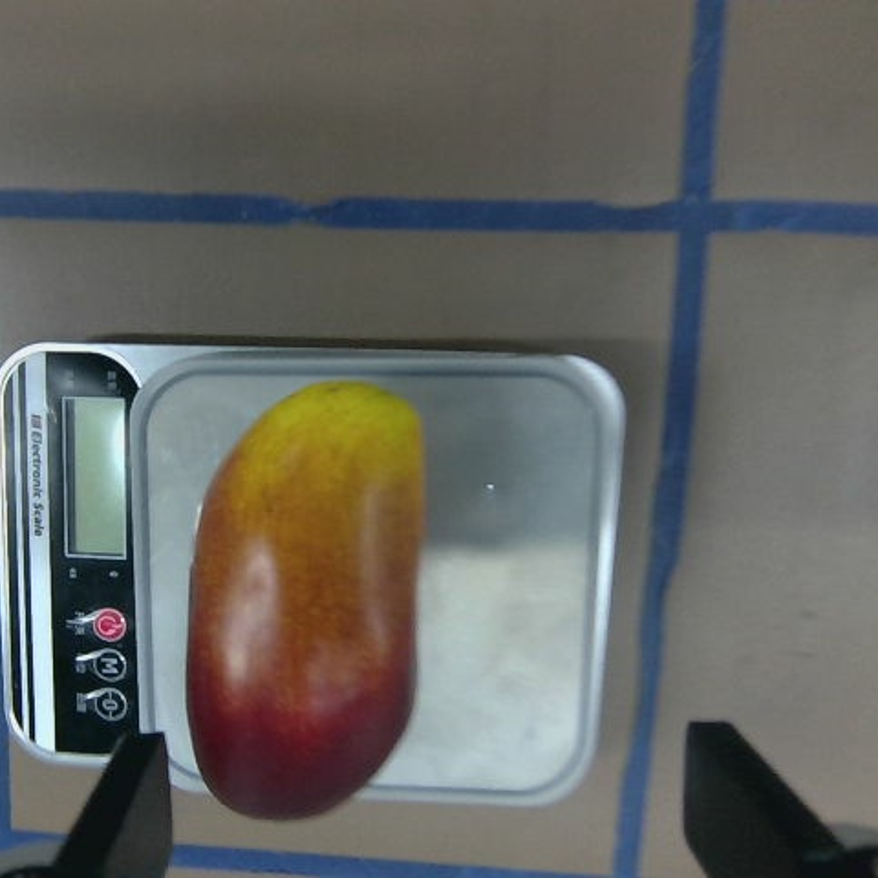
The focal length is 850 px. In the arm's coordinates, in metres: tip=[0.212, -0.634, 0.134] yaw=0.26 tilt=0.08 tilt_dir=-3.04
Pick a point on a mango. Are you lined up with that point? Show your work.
Mango: pixel (302, 675)
Going straight down, the gripper lands at: (422, 634)
Gap right in the image: about -0.030 m
Gap up in the image: about -0.003 m
Image right, in the arm's axes = (cos(yaw), sin(yaw)) = (cos(0.26), sin(0.26)) = (0.966, 0.257)
Image up, in the arm's axes = (-sin(yaw), cos(yaw)) = (-0.257, 0.966)
Move = gap right * image right + gap up * image up = -0.030 * (0.966, 0.257) + (-0.003) * (-0.257, 0.966) = (-0.028, -0.011) m
New position = tip + move = (0.212, -0.634) + (-0.028, -0.011) = (0.184, -0.645) m
Distance to move = sqrt((-0.028)^2 + (-0.011)^2) = 0.030 m
Lined up (within 0.02 m)? 0.030 >= 0.02, so no
